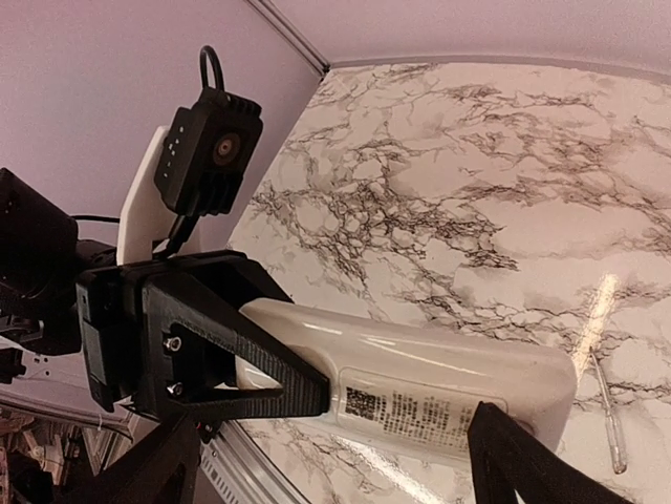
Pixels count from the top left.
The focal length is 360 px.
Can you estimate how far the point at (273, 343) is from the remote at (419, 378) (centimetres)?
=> 5.2
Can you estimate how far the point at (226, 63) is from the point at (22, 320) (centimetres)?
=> 67.2
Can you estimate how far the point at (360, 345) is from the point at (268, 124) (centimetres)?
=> 75.7
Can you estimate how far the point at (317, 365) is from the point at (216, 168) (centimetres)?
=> 9.0
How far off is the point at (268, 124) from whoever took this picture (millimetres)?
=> 790
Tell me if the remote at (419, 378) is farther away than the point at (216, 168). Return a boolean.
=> false
